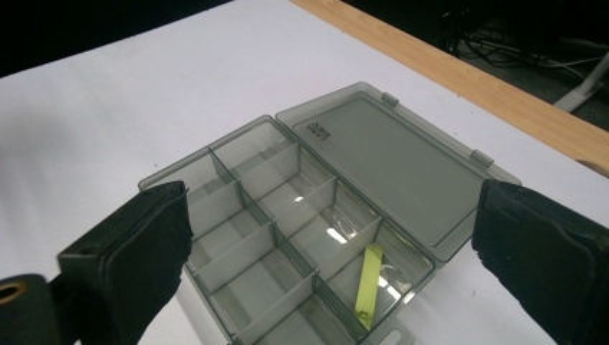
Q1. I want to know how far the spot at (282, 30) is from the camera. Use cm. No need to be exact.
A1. 48 cm, roughly.

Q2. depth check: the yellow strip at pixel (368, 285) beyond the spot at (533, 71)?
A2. no

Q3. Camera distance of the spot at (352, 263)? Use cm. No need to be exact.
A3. Maybe 25 cm.

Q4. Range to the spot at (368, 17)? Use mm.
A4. Maybe 530 mm.

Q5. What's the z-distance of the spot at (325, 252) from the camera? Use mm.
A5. 254 mm, roughly.

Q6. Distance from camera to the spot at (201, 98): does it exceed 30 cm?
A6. yes

